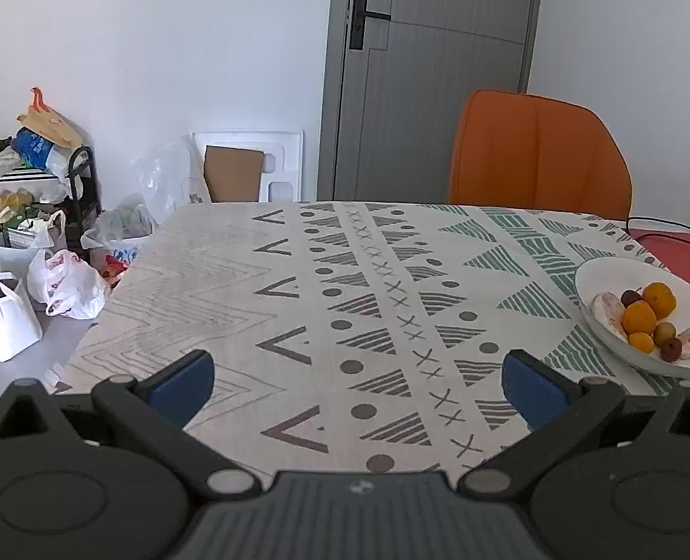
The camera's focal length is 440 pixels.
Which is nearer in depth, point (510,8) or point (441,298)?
Point (441,298).
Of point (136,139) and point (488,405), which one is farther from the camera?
Point (136,139).
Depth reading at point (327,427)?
29.3 centimeters.
